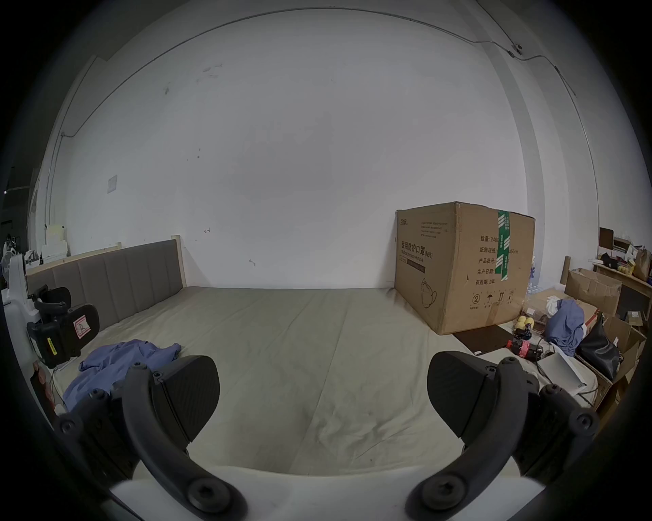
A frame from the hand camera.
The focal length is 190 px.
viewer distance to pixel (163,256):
96.9 cm.
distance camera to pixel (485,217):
53.4 cm.
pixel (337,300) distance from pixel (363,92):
136.5 cm.
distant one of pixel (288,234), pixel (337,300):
Pixel (288,234).
